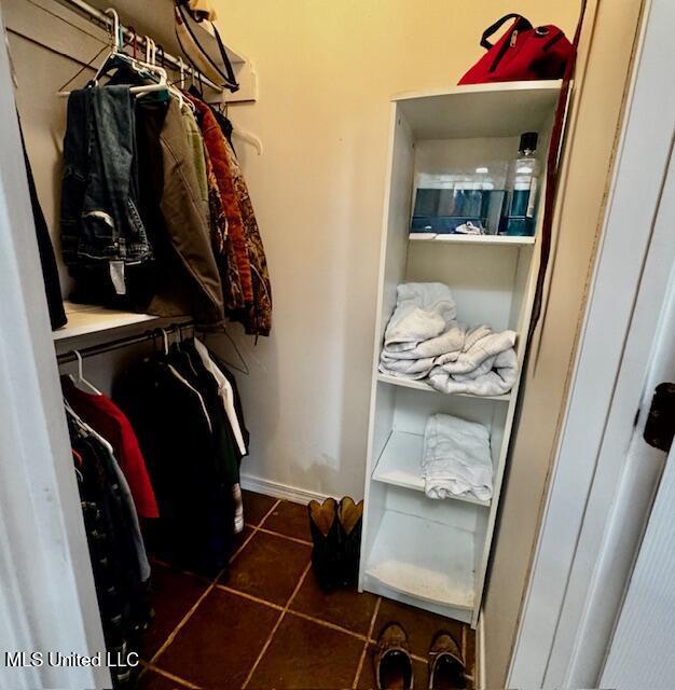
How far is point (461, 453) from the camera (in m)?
1.212
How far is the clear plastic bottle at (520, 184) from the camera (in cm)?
95.1
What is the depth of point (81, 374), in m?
1.012
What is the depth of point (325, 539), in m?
1.287
